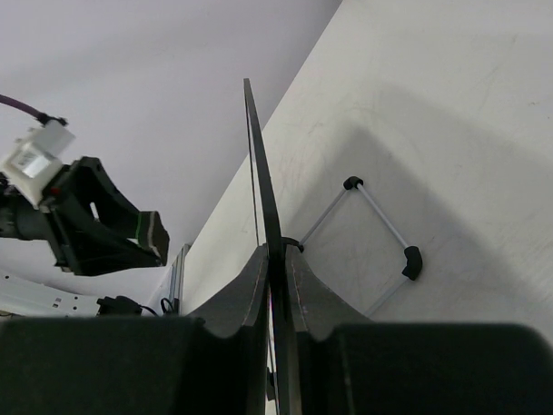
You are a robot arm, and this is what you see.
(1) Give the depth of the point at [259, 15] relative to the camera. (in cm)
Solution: 75
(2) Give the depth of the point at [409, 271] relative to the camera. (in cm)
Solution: 25
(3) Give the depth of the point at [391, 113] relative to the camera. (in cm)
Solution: 38
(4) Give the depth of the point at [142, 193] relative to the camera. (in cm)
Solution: 88
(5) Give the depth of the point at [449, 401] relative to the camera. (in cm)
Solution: 3
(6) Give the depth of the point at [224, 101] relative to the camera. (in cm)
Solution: 82
